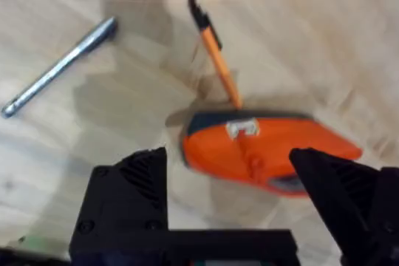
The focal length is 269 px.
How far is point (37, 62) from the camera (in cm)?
26.0
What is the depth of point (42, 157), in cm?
30.2
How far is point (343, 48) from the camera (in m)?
0.367
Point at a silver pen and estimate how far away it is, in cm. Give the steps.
Location: (56, 68)
Endpoints: (2, 113), (117, 21)
Apparent span = √((117 − 2)² + (113 − 21)²) = 147 px
Real span ≈ 14.4 cm
Distance = focal length × real span / apparent span = 269 × 14.4 / 147 = 26.4 cm
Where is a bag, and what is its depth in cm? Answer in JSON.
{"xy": [259, 148], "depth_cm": 30.0}
